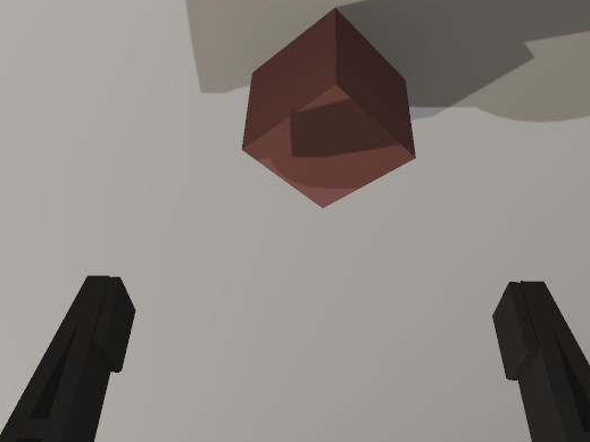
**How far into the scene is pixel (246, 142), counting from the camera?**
That's 134 mm.

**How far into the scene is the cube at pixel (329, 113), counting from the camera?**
That's 124 mm.

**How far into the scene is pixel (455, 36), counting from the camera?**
That's 140 mm.

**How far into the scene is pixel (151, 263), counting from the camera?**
That's 228 mm.

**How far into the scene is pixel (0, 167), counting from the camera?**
That's 186 mm.

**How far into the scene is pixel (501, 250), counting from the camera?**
That's 212 mm.

